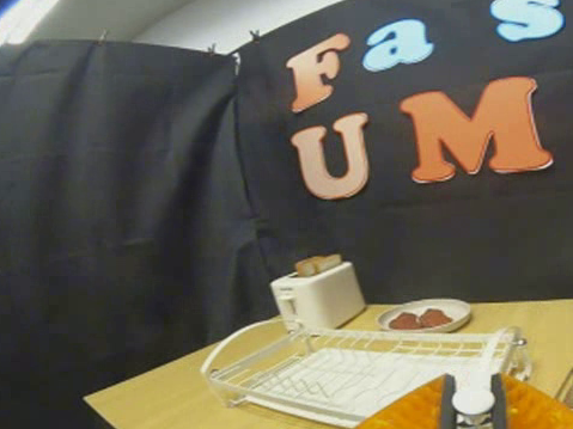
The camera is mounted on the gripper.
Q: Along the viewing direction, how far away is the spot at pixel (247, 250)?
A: Estimated at 132.2 centimetres.
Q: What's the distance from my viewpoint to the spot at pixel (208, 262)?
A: That's 127.7 centimetres.
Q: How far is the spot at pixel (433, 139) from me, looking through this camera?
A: It's about 89.2 centimetres away.
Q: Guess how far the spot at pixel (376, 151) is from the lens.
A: The depth is 100.9 centimetres.
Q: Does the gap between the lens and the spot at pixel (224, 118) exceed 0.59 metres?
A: Yes
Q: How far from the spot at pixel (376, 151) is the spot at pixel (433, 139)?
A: They're about 16.7 centimetres apart.
